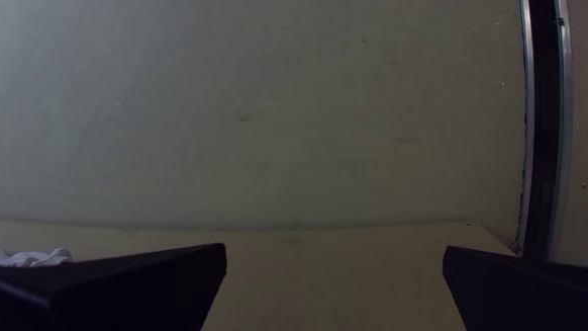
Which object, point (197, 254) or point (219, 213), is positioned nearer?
point (197, 254)

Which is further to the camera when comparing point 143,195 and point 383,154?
point 143,195

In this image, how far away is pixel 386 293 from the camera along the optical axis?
13.91 inches

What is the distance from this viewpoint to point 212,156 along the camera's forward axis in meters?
0.577

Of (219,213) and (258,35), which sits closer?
(258,35)

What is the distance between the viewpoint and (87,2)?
554mm

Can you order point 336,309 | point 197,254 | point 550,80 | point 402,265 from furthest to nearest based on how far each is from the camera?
1. point 550,80
2. point 402,265
3. point 336,309
4. point 197,254

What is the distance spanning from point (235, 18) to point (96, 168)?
38.6 centimetres

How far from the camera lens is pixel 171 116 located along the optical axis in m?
0.573

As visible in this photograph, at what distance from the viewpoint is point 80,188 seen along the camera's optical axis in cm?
61.6

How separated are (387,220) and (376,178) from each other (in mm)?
75

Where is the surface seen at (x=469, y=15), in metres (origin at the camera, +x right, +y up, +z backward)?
(0.289, 0.256, -0.494)

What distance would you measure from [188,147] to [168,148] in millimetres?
40

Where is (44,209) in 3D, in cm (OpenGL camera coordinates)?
(-57.0, -9.6, -63.6)

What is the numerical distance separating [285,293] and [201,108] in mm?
338

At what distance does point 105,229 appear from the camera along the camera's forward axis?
1.888 ft

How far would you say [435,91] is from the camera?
0.523 metres

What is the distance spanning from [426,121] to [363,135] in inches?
4.24

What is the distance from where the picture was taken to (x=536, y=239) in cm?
53.7

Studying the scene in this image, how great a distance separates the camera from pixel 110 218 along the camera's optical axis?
61.6 cm

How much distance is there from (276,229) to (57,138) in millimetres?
499

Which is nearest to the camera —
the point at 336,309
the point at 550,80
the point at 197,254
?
the point at 197,254

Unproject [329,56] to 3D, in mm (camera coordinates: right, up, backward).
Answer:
(54, 173, -531)
